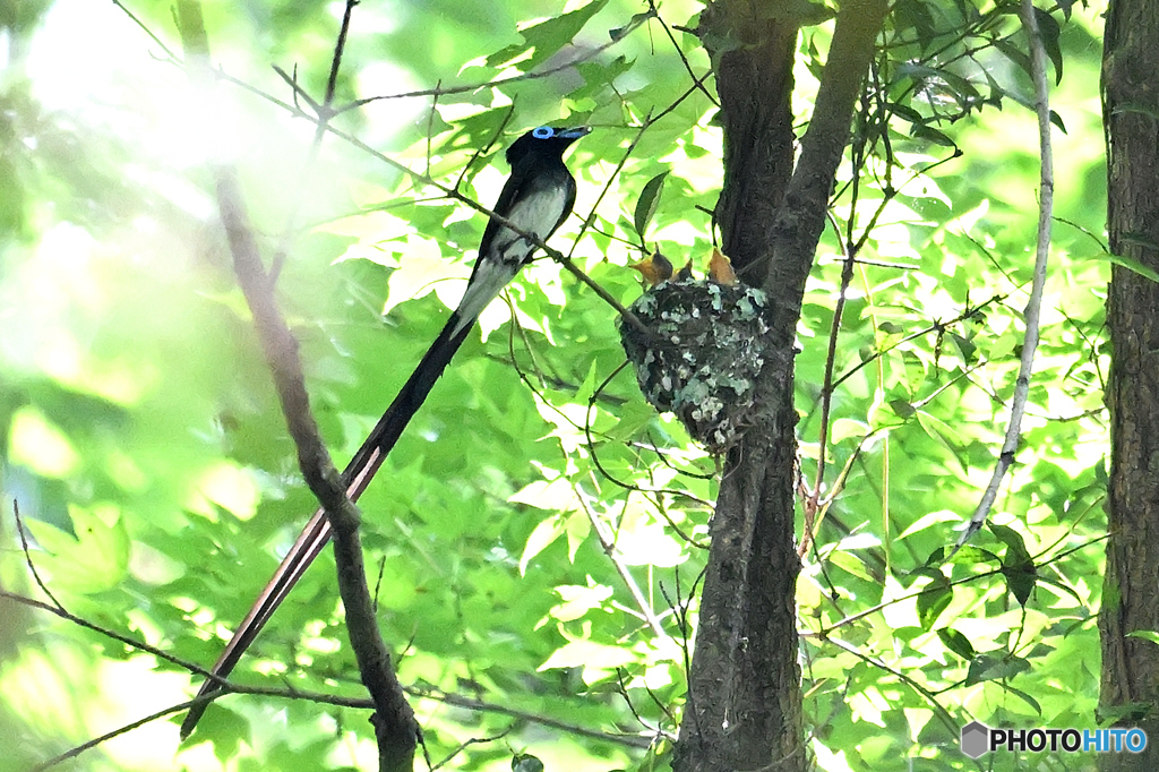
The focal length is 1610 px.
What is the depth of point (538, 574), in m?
1.164
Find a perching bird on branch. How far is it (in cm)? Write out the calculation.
Location: (491, 271)
Edges: (186, 734), (580, 127)
Size in the image = sqrt((580 - 186)^2 + (734 - 127)^2) = 724 px
Physical size ≈ 48.4 cm
Distance = focal length * physical size / size in the image = 1610 * 48.4 / 724 = 107.6 cm
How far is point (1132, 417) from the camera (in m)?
1.013
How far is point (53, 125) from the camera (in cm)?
83.8
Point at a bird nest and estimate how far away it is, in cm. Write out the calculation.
Location: (701, 353)
Edges: (680, 281), (723, 449)
Size in the image = sqrt((723 - 680)^2 + (449 - 281)^2) = 173 px
Physical size ≈ 9.6 cm
Distance = focal length * physical size / size in the image = 1610 * 9.6 / 173 = 89.3 cm
